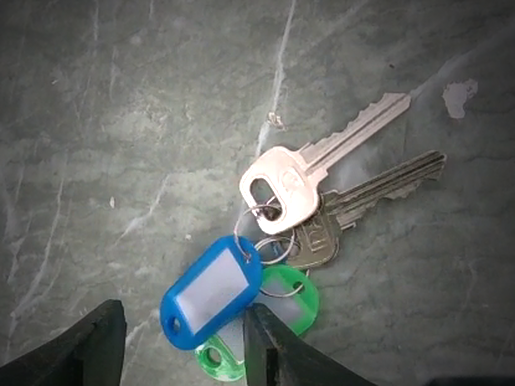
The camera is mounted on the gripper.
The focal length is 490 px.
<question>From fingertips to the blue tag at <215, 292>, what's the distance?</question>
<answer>0.3 in</answer>
